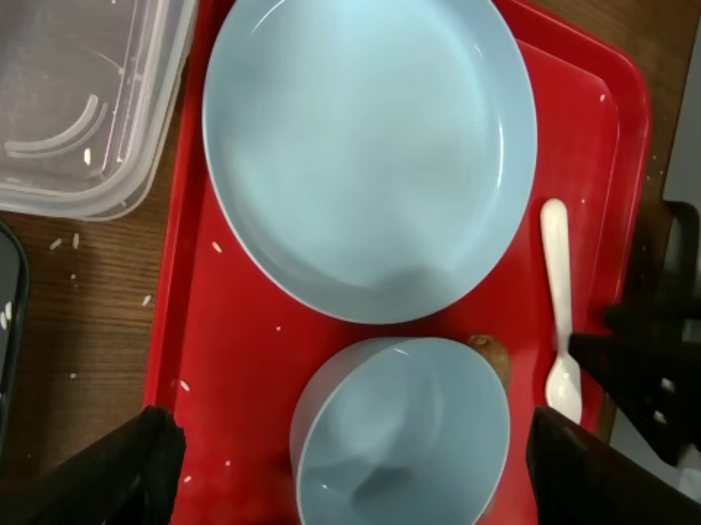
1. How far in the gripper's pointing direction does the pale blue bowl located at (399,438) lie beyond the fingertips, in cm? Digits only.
13.2
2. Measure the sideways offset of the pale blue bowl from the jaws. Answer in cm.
right: 2.6
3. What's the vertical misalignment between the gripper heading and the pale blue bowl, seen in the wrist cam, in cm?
down: 14.0
